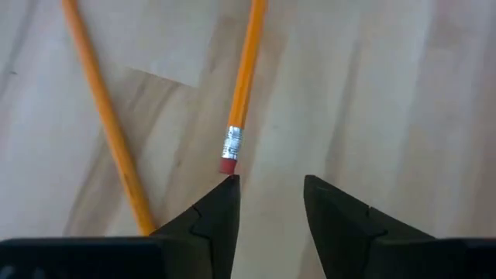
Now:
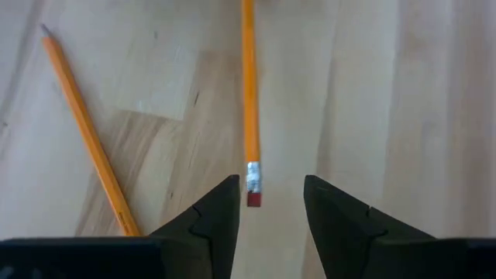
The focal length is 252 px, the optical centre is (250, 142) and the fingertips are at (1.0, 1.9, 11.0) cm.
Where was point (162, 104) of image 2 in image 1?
[176, 68]
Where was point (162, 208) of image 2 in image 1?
[169, 174]
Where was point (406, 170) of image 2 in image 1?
[419, 168]
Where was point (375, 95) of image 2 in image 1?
[396, 86]
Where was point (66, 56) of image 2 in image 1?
[79, 8]
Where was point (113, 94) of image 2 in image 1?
[126, 53]
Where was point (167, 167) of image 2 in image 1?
[177, 132]
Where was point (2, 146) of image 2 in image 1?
[8, 95]
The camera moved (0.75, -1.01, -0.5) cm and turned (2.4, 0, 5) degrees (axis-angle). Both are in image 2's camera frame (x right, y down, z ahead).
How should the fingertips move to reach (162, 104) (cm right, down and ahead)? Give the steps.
In image 1: (176, 68)
Lens distortion: small
With the camera's turn undone = (176, 68) rotated by (-2.4, 0, -5) degrees = (171, 86)
Shift in y = 86 − 104 = -18 px
Pixels from centre = 86 − 142 = -56 px
Depth = (focal length × move down − pixels from centre × move ahead) / shift = (252 × (-1.01) − (-56) × (-0.5)) / (-18) = (-254.52 − 28) / (-18) = -282.52 / (-18) = 15.7 cm
Right of the camera = (x − centre x) × depth / focal length = (162 − 250) × 15.7 / 252 = -5.5 cm
Down from the camera = (y − centre y) × depth / focal length = (104 − 142) × 15.7 / 252 = -2.4 cm
From the fingertips = (right, down, depth) − fingertips = (-5.5, -2.4, 15.7) − (1.0, 1.9, 11.0) = (-6.5, -4.3, 4.7) cm
Is that point where the fingertips would close? no
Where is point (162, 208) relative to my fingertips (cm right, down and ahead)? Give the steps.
In image 1: (169, 174)
Lens distortion: small
With the camera's turn undone = (169, 174) rotated by (-2.4, 0, -5) degrees = (172, 192)
Shift in y = 192 − 208 = -16 px
Pixels from centre = 192 − 142 = 50 px
Depth = (focal length × move down − pixels from centre × move ahead) / shift = (252 × (-1.01) − 50 × (-0.5)) / (-16) = (-254.52 − (-25)) / (-16) = -229.52 / (-16) = 14.3 cm
Right of the camera = (x − centre x) × depth / focal length = (162 − 250) × 14.3 / 252 = -5.0 cm
Down from the camera = (y − centre y) × depth / focal length = (208 − 142) × 14.3 / 252 = 3.7 cm
From the fingertips = (right, down, depth) − fingertips = (-5.0, 3.7, 14.3) − (1.0, 1.9, 11.0) = (-6.0, 1.8, 3.3) cm
Is that point where the fingertips would close? no
